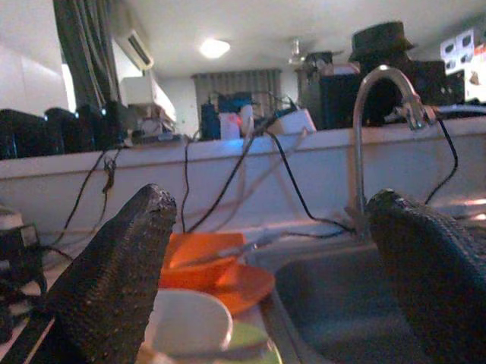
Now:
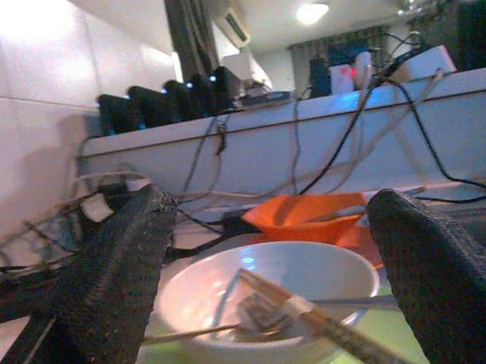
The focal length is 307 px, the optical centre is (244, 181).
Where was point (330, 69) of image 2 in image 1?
[220, 115]
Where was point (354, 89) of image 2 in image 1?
[240, 135]
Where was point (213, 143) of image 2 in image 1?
[101, 179]
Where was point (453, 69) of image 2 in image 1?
[314, 129]
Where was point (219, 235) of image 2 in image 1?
hidden
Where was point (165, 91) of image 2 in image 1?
[46, 118]
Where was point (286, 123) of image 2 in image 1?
[177, 163]
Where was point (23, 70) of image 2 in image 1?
out of view
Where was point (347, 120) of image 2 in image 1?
[233, 164]
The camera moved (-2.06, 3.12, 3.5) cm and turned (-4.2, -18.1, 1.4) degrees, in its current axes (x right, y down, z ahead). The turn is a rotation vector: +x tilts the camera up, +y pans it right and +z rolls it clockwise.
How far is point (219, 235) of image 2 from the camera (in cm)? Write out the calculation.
In image 1: hidden, so can't triangulate
Estimated depth ≈ 61.0 cm
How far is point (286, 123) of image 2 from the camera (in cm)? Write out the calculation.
In image 1: (177, 163)
Lens distortion: small
Without the rotation = (177, 163) rotated by (4.2, 18.1, -1.4) degrees = (274, 141)
Shift in y = 141 - 123 = 18 px
Pixels from centre = 141 - 181 = -40 px
Depth = (focal length × move down - pixels from centre × move ahead) / shift = (307 × 3.12 - (-40) × 3.5) / 18 = (957.84 - (-140)) / 18 = 1097.84 / 18 = 61.0 cm
